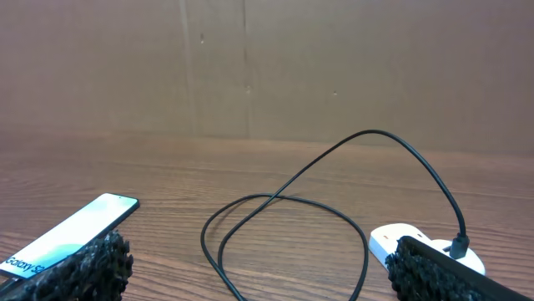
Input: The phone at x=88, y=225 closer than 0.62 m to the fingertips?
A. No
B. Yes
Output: B.
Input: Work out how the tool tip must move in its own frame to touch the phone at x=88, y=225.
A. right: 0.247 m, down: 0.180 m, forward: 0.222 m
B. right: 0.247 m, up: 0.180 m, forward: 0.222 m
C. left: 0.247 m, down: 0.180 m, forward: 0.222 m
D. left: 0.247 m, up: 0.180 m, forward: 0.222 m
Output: C.
